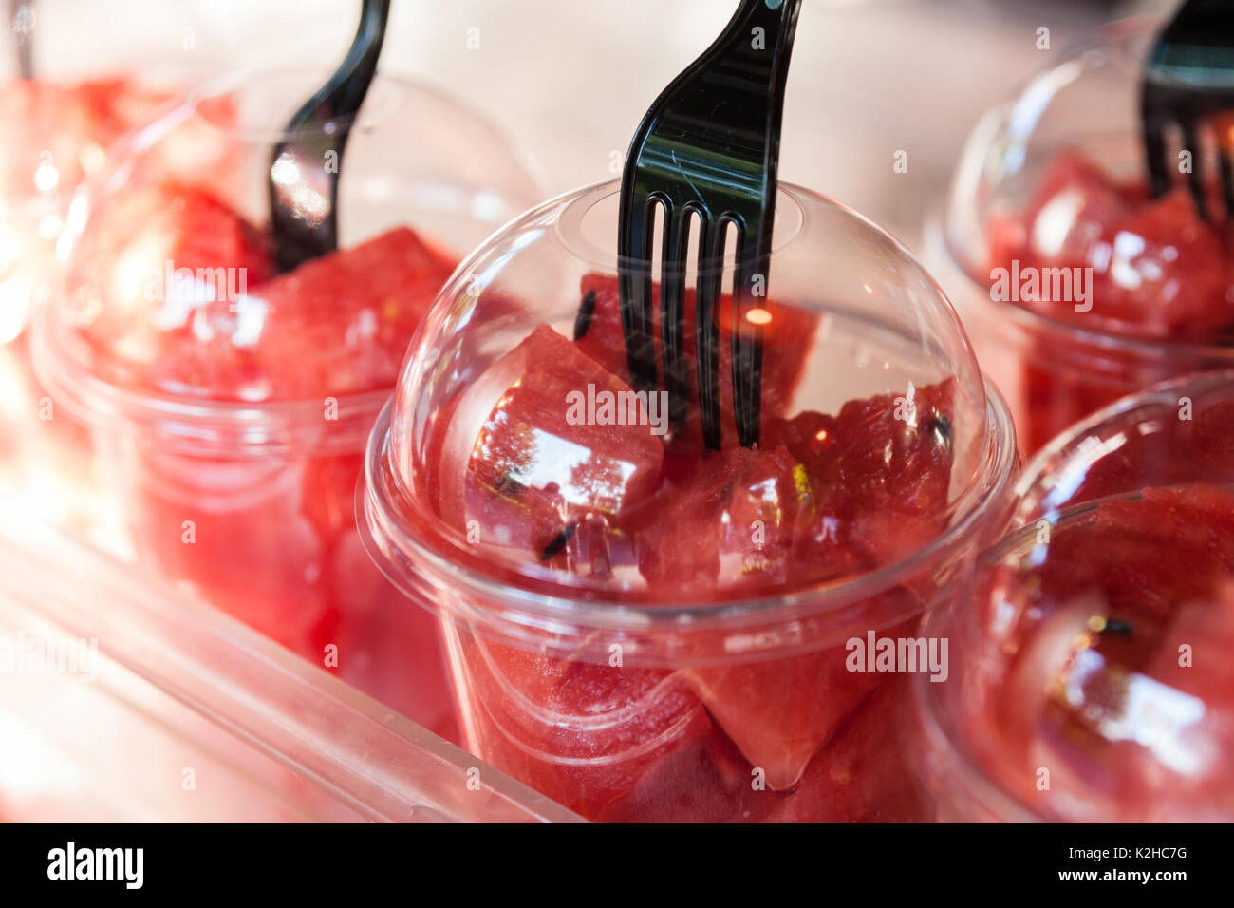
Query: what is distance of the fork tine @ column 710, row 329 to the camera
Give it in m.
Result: 0.284
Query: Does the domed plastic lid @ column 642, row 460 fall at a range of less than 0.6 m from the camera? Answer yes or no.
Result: Yes
